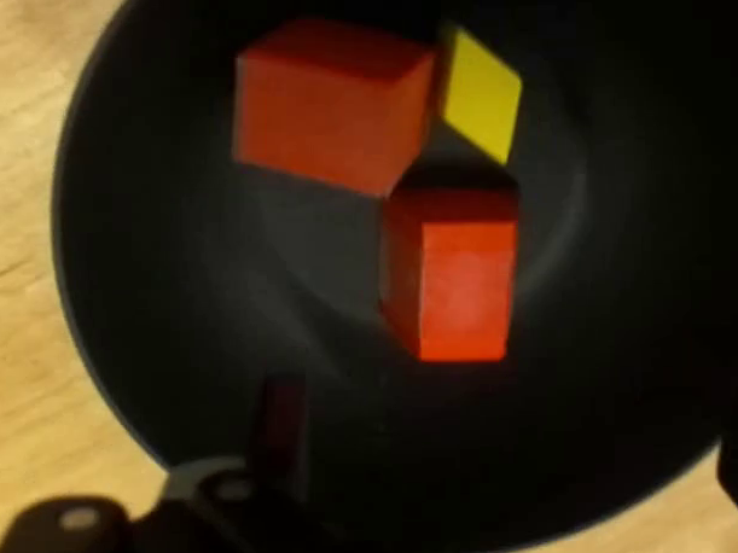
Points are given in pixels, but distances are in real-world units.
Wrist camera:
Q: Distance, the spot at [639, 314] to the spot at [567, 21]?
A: roughly 8.1 cm
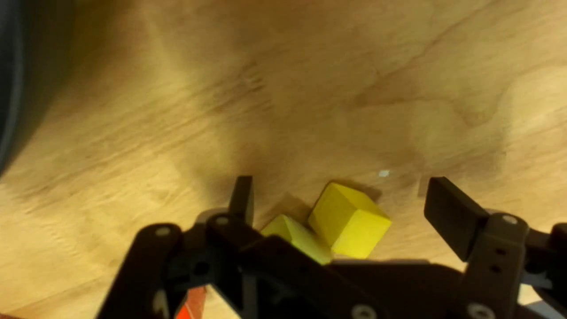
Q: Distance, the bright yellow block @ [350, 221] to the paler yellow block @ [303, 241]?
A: roughly 2.5 cm
